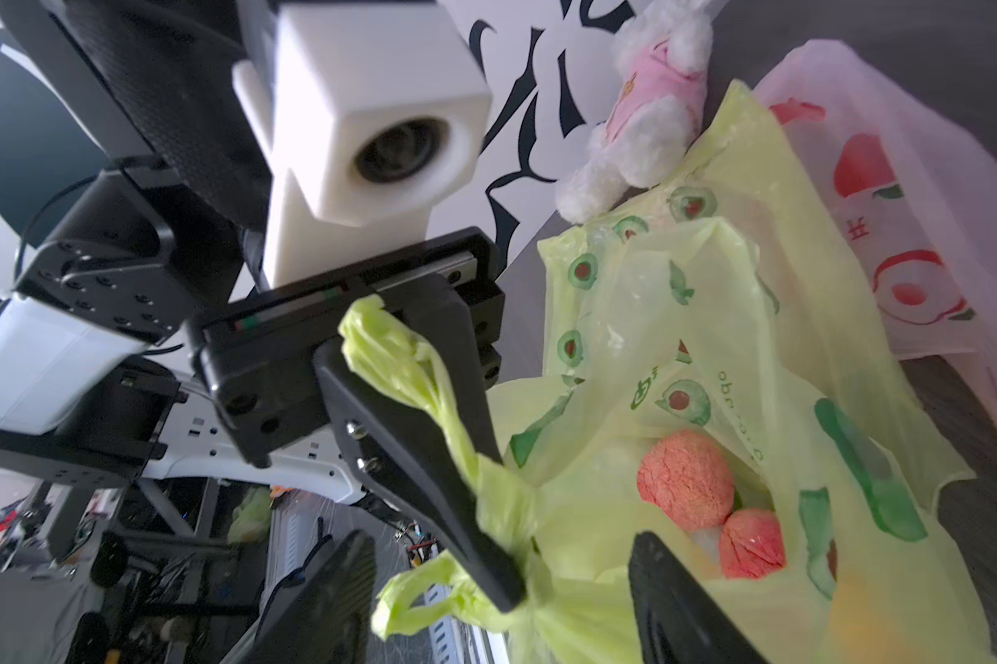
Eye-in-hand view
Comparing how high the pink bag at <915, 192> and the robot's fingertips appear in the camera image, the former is higher.
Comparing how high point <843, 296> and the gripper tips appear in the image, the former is higher.
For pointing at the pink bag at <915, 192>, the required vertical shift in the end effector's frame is up.
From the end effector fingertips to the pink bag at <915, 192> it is 0.352m.
